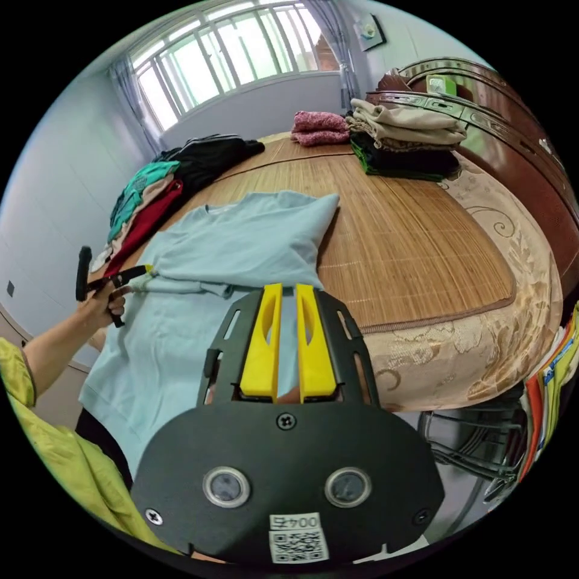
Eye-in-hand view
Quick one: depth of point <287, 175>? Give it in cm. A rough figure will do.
About 59 centimeters
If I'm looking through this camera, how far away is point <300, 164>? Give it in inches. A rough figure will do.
About 25 inches
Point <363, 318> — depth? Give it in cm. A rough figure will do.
About 25 centimeters
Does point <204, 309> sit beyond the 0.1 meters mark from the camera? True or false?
True
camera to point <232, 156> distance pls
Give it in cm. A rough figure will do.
About 81 centimeters
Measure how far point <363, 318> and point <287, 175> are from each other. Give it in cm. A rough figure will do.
About 64 centimeters
